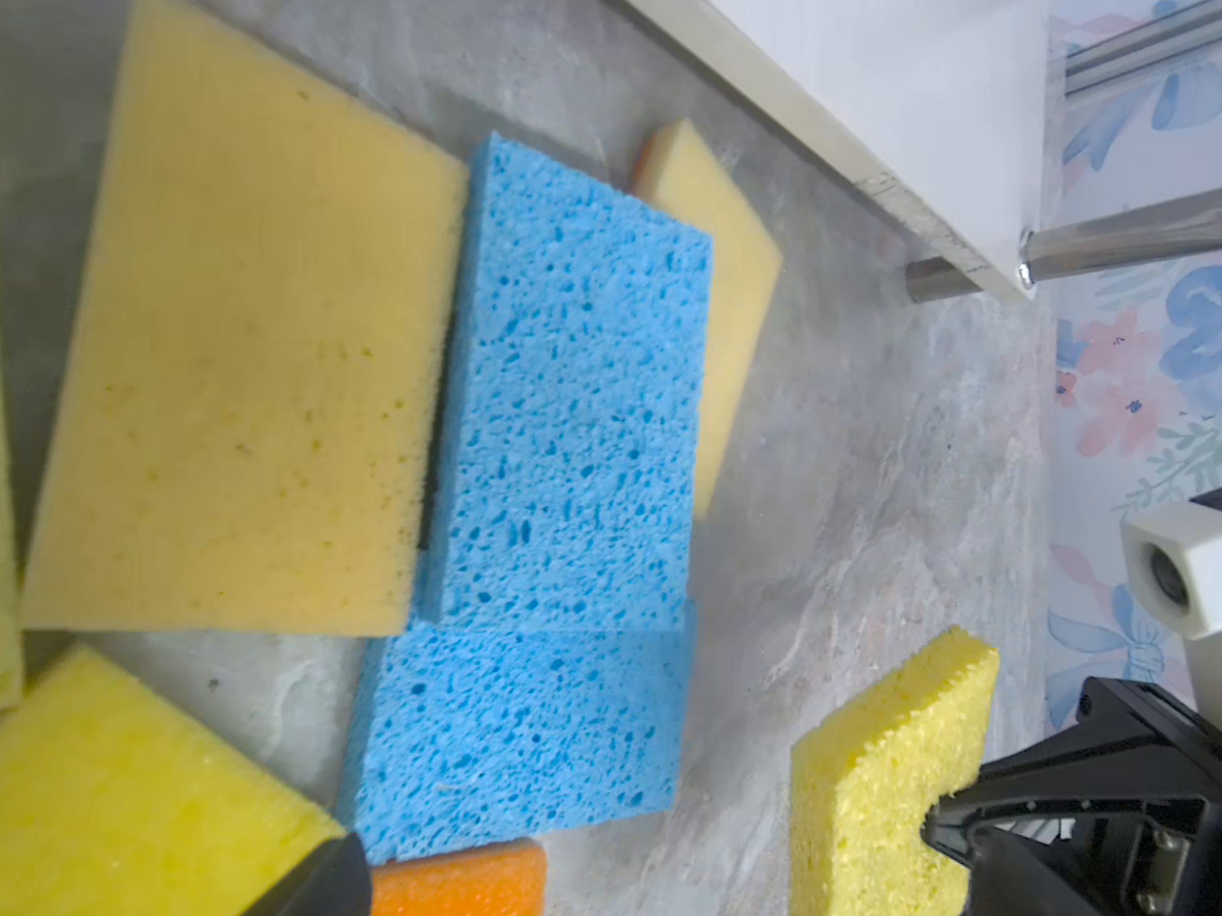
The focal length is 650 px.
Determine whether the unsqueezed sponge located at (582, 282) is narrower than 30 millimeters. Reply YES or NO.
NO
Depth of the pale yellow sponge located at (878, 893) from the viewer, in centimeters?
19.5 centimeters
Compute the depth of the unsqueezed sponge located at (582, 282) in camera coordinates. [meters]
0.185 meters
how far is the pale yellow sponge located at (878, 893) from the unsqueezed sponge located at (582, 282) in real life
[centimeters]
19.0 centimeters
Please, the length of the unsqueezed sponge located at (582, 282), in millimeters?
120 millimeters
